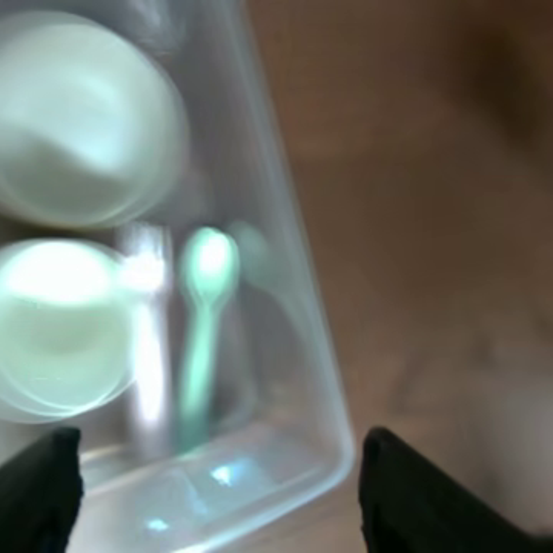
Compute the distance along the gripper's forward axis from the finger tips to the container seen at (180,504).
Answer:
Around 0.176 meters
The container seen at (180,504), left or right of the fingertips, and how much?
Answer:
Left by 0.023 meters
